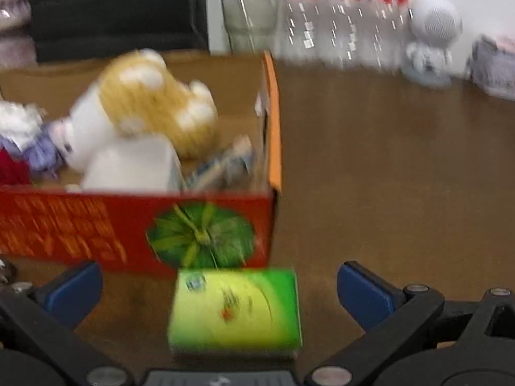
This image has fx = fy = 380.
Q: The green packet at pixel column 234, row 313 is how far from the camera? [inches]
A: 7.4 inches.
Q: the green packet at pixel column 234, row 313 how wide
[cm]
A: 6.7 centimetres.
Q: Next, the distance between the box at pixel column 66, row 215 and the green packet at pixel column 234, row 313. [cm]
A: 10.7 centimetres.
